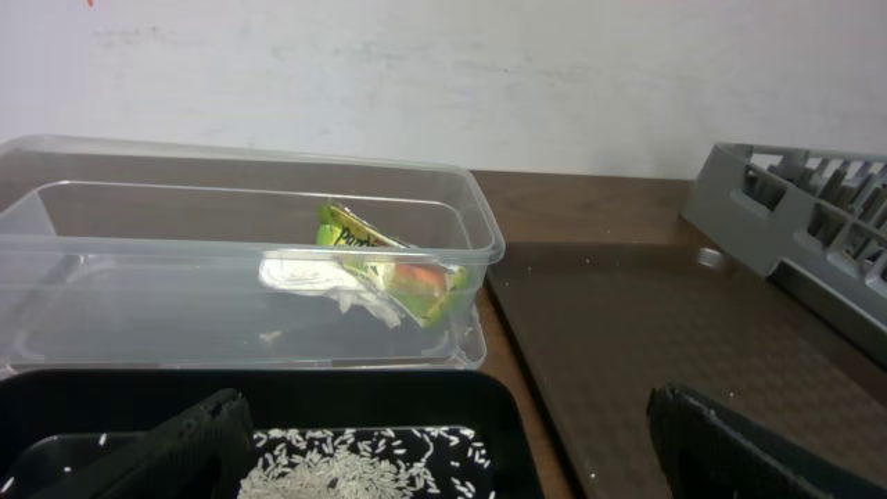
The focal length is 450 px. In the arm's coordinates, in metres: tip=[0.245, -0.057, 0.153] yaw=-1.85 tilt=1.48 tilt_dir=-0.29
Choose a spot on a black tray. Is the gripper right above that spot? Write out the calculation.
Black tray: pixel (63, 406)
Where the gripper would land: below the picture
Gap right in the picture: about -0.178 m
Gap up in the picture: about 0.090 m
Picture right, in the arm's axes = (cos(yaw), sin(yaw)) = (cos(-1.85), sin(-1.85)) = (-0.276, -0.961)
Picture up, in the arm's axes = (-sin(yaw), cos(yaw)) = (0.961, -0.276)
Move = gap right * picture right + gap up * picture up = -0.178 * (-0.276, -0.961) + 0.090 * (0.961, -0.276) = (0.136, 0.146) m
Target = tip + move = (0.245, -0.057) + (0.136, 0.146) = (0.381, 0.089) m
Distance to move = sqrt(0.136^2 + 0.146^2) = 0.200 m
Lined up (within 0.02 m)? 0.200 >= 0.02, so no
